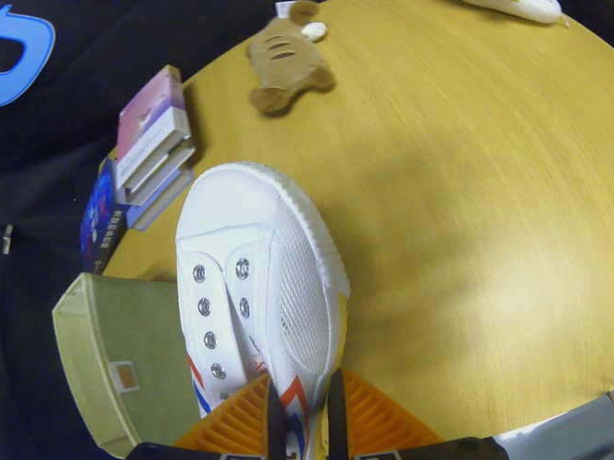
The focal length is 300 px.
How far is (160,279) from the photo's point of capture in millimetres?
481

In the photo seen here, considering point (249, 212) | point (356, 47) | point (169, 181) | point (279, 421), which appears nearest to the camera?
point (279, 421)

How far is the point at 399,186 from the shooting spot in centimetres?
30.4

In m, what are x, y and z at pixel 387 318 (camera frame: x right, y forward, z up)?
(0.082, 0.288, -0.102)

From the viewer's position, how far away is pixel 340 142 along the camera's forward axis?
35.0cm

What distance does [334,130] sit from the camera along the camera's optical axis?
0.357m

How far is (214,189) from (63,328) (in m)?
0.457

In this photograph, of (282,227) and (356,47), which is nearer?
(282,227)

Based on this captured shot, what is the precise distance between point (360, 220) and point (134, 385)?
0.328 meters

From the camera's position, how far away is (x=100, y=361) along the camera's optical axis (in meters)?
0.236

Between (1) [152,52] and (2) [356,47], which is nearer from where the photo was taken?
(2) [356,47]

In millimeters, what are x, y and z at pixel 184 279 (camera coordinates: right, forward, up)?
(-62, 143, -28)

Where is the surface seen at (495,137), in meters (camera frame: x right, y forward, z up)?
(0.193, 0.257, 0.115)

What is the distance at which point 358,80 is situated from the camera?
35.3 cm

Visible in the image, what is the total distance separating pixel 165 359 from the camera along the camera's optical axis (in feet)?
1.026

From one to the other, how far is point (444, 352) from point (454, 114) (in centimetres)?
28.5

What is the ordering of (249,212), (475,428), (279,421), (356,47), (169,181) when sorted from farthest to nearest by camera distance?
(169,181) > (356,47) > (475,428) > (249,212) > (279,421)

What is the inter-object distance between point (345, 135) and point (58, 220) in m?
1.064

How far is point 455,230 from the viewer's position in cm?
26.7

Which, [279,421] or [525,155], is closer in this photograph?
[279,421]

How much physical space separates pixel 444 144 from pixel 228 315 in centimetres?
28.0

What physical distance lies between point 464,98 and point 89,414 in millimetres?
720

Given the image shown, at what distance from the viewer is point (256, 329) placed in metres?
0.120
